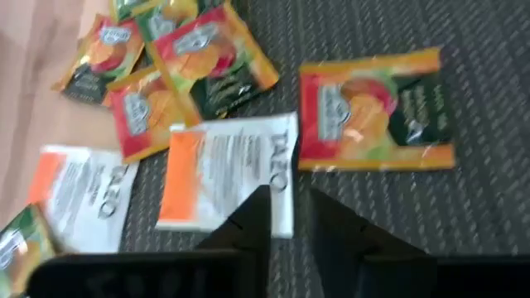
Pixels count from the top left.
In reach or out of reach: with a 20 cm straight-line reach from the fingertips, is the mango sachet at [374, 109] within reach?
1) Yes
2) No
1
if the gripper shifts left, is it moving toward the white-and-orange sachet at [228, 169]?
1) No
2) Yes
2
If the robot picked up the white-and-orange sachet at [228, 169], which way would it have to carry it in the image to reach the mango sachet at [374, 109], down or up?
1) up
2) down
1
